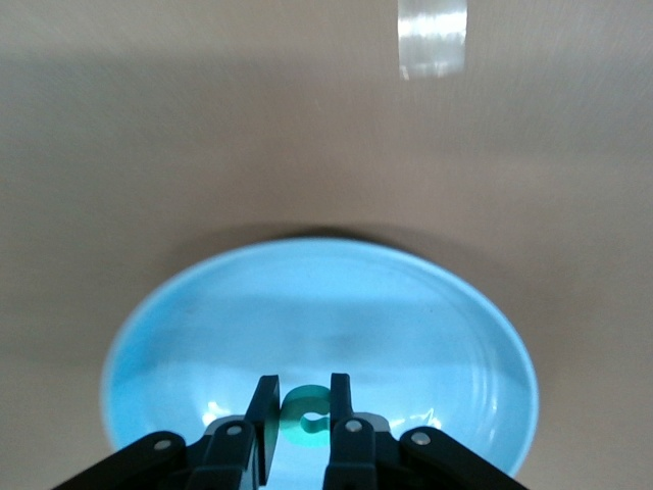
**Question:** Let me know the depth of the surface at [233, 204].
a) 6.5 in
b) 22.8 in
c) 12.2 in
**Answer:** a)

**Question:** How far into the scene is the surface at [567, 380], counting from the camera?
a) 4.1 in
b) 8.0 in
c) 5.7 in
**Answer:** b)

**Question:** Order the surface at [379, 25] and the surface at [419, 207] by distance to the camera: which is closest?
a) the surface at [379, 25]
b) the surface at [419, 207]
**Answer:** a)

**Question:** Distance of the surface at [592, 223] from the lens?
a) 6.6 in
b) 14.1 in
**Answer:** a)

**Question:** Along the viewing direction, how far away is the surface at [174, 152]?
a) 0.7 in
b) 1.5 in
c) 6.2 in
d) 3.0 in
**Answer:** c)

